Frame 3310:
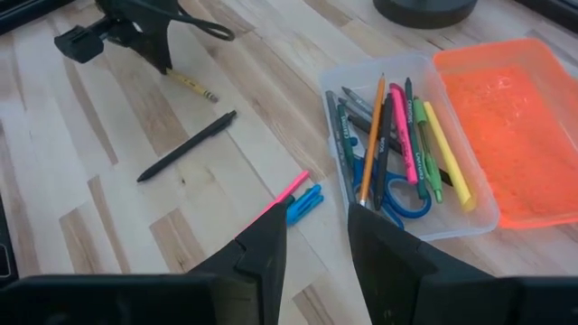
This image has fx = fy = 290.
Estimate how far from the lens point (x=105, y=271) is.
About 30.9 cm.

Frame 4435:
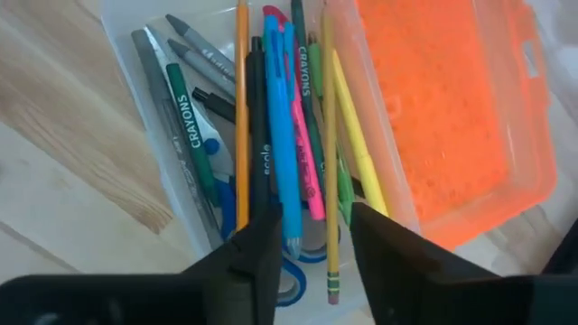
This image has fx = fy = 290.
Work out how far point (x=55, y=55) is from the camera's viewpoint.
About 16.6 cm.

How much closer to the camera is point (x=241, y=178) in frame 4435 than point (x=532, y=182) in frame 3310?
12.4 cm.

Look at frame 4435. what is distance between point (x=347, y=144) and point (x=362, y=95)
About 3.4 cm.

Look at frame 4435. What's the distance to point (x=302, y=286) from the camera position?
About 19.8 cm.

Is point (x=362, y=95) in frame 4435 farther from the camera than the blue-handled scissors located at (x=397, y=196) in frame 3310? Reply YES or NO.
NO.

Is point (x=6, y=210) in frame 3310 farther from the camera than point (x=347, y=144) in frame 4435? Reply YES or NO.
YES.

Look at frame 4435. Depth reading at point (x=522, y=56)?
About 22.6 cm.

